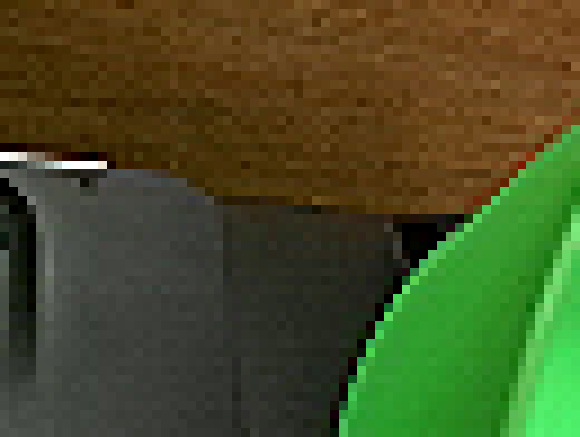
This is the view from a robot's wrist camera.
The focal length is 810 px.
point column 227, row 93 distance from lens: 33.3 in.
point column 254, row 316 z-depth: 23.4 in.
depth reading for point column 58, row 396: 17.9 in.
point column 245, row 280 camera depth: 24.3 in.
depth order point column 325, row 102 vs point column 459, row 352 - farther: Point column 325, row 102.
camera range to point column 75, row 414: 18.0 in.
distance point column 227, row 93 to point column 75, row 414: 18.2 in.
